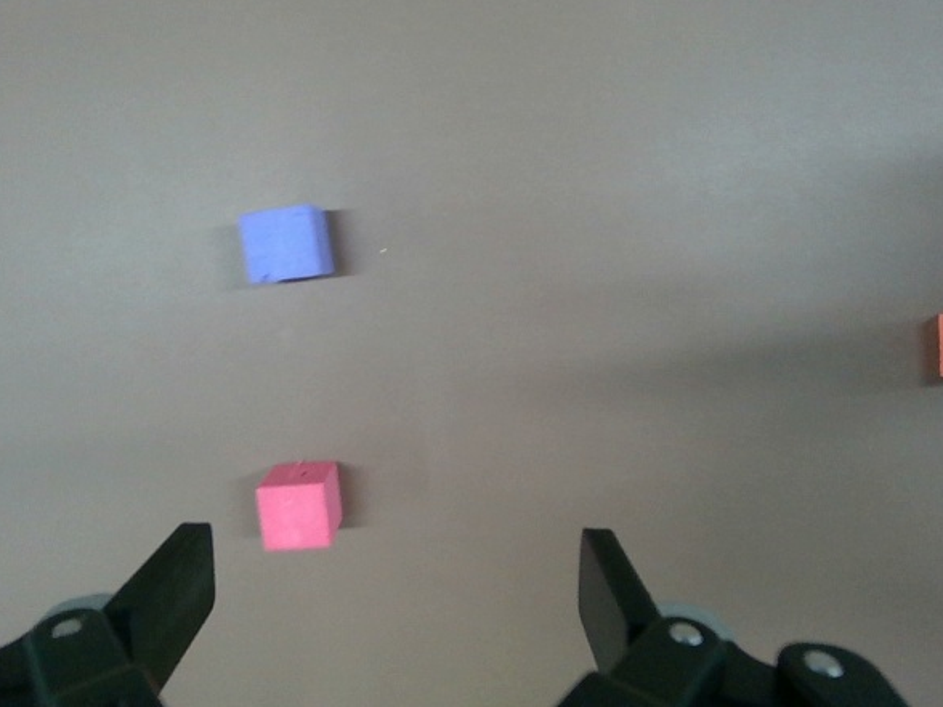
If you scatter-plot the objects' pixel coordinates on matplotlib's default y-up axes without inverting them, which of the purple-blue cube @ (284, 244) or the red-pink cube @ (299, 505) is plotted lower?
a: the purple-blue cube
b: the red-pink cube
-> a: the purple-blue cube
Fill the blank with right or left so the sentence is incorrect for the camera view: 'The gripper is not to the ___ of the red-pink cube @ (299, 505).'
a: left
b: right
-> b: right
